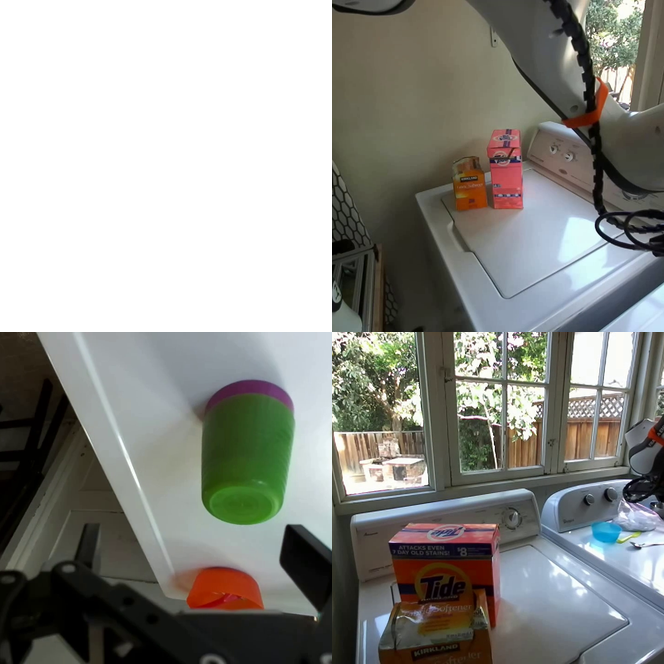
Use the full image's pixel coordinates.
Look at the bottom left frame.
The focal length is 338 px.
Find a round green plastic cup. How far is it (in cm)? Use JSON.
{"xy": [247, 453], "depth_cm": 23.4}
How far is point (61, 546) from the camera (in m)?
1.16
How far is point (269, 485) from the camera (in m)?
0.23
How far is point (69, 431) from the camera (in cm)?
155.0
